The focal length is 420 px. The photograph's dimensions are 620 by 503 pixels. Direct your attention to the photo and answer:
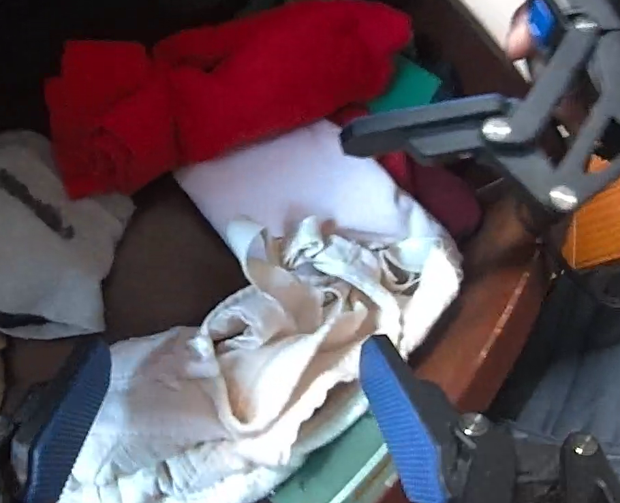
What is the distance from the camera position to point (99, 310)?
0.478ft

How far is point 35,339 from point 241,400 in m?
0.09

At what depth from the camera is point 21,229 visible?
12.0 centimetres

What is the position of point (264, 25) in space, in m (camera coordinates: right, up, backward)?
(-0.014, 0.085, -0.140)

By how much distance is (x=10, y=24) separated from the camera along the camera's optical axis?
170 mm

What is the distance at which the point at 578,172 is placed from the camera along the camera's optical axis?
10.2cm

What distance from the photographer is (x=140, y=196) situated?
17.3cm

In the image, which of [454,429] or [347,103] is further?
[347,103]

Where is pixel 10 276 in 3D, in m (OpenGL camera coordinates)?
(-0.103, -0.010, -0.117)

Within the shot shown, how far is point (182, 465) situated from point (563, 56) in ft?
0.57

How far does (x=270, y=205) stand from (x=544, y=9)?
0.12m

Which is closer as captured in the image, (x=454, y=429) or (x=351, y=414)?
(x=454, y=429)

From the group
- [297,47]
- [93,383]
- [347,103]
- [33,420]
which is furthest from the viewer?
[347,103]

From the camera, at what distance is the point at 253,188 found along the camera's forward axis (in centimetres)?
15.8

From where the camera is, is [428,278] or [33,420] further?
[428,278]

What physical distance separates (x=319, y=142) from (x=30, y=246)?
4.57 inches

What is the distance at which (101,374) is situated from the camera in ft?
0.33

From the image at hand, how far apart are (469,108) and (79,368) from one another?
0.13m

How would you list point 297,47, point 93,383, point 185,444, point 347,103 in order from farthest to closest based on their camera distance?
point 347,103, point 297,47, point 185,444, point 93,383

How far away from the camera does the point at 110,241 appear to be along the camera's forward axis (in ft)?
0.51

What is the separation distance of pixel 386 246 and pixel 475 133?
59mm

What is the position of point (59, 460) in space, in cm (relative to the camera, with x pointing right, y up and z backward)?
(-5.2, -4.7, -7.1)

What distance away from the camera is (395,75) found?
184mm
